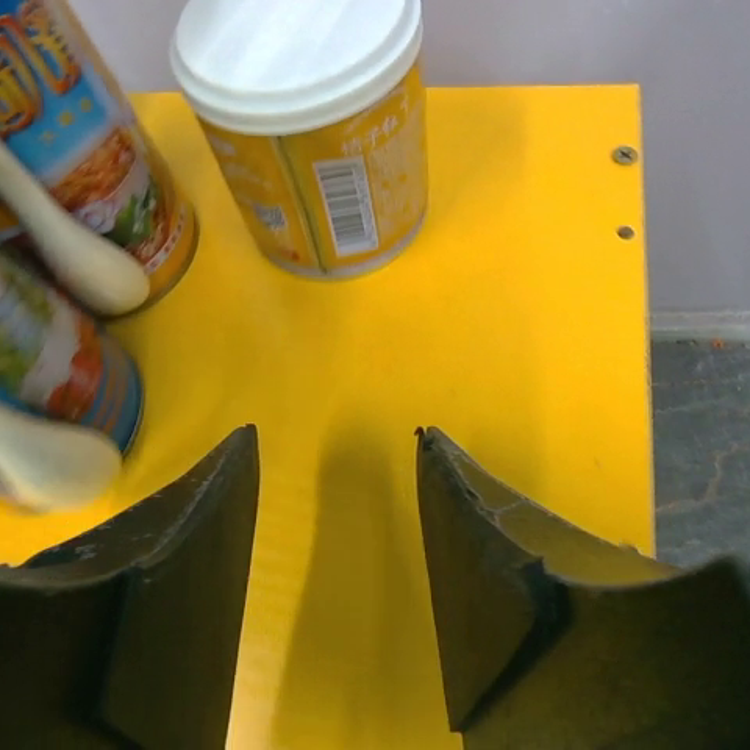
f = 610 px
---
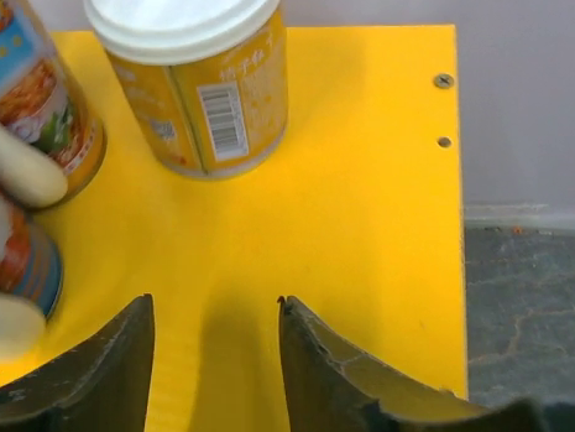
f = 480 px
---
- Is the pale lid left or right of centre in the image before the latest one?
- Left.
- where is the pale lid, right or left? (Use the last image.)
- Left.
